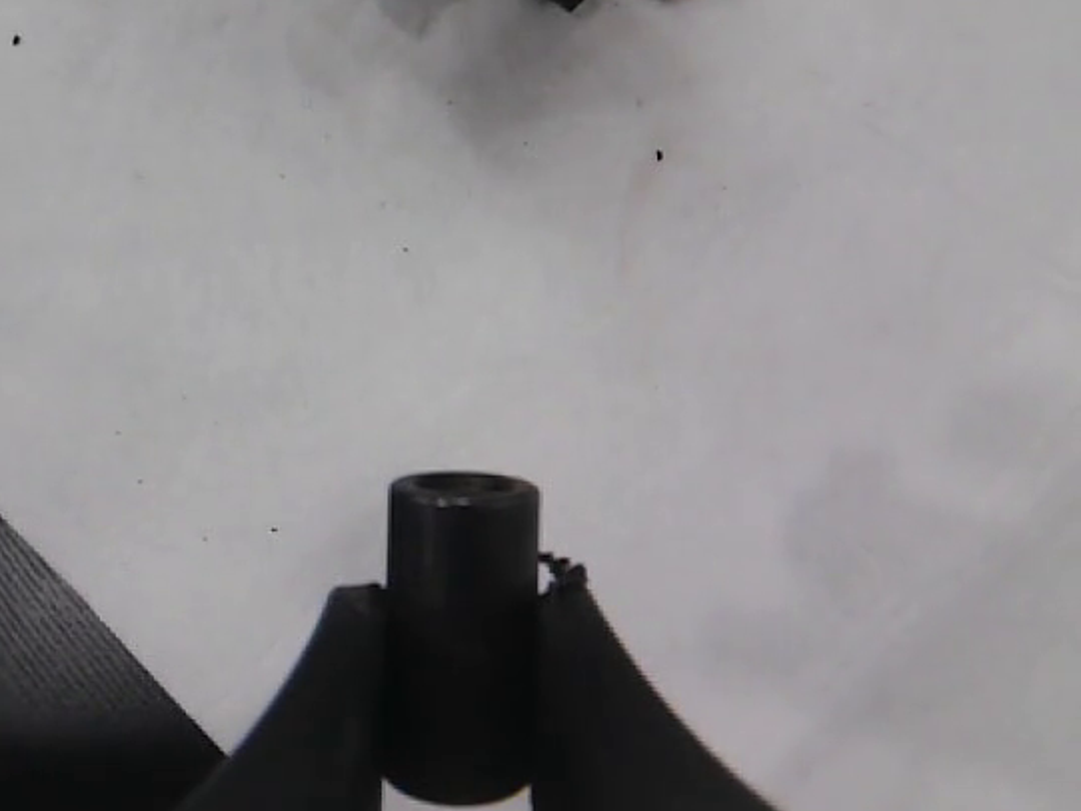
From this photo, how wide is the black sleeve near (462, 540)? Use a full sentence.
To grasp the black sleeve near (462, 540), the gripper must open about 1.5 centimeters.
